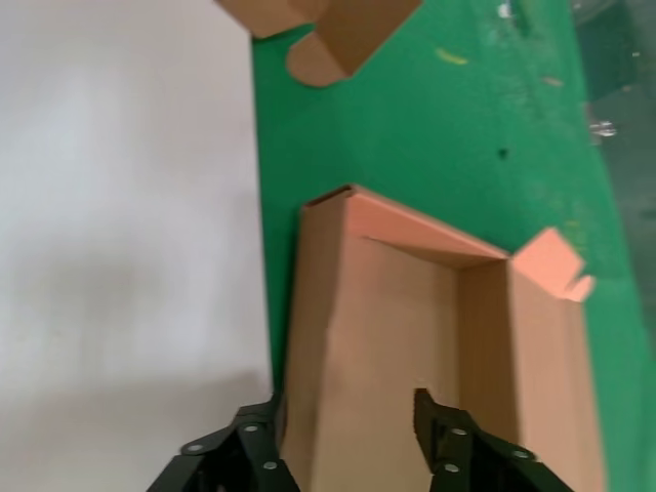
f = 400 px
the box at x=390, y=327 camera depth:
309mm.
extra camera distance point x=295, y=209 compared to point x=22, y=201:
94mm.
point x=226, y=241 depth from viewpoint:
250mm.
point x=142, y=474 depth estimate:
196mm.
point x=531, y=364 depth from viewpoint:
371mm.
